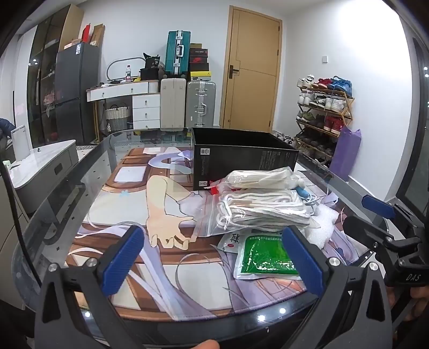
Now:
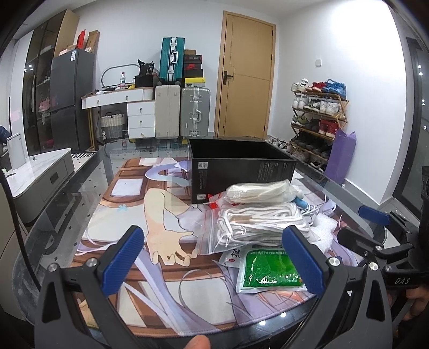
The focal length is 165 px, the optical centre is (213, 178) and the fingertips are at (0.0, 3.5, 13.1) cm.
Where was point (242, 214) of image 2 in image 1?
[242, 199]
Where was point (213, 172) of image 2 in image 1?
[215, 159]
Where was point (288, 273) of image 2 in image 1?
[288, 260]
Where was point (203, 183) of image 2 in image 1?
[205, 169]
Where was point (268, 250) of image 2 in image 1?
[267, 235]
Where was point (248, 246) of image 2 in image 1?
[247, 231]
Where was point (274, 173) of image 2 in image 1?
[276, 162]
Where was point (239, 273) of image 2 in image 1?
[237, 258]
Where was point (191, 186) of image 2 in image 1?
[193, 173]
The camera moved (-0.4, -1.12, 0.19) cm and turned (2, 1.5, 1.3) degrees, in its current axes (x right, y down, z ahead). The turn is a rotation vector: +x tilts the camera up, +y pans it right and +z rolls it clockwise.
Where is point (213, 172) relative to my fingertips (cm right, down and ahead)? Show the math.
Match in image 1: (215, 159)
Lens distortion: small
With the camera's turn undone = (215, 159) rotated by (-2, -1.5, -1.3) degrees = (210, 165)
Parallax in y = 165 - 172 = -7 px, too small to triangulate
Depth by eye: about 24.6 cm
Right of the camera = (x - centre x) * depth / focal length = (213 - 213) * 24.6 / 165 = 0.0 cm
Down from the camera = (y - centre y) * depth / focal length = (172 - 178) * 24.6 / 165 = -0.9 cm
Offset = (right, down, depth) - fingertips = (0.0, -0.9, 24.6) - (0.0, 3.5, 13.1) = (0.0, -4.4, 11.5) cm
If I closed now, would that point be between the fingertips? no
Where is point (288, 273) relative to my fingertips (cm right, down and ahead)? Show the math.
Match in image 1: (288, 260)
Lens distortion: too large to triangulate
Depth by eye: about 13.2 cm
Right of the camera: about 7.5 cm
Down from the camera: about 9.4 cm
Offset = (right, down, depth) - fingertips = (7.5, 9.4, 13.2) - (0.0, 3.5, 13.1) = (7.5, 5.9, 0.1) cm
If I closed now, would that point be between the fingertips? no
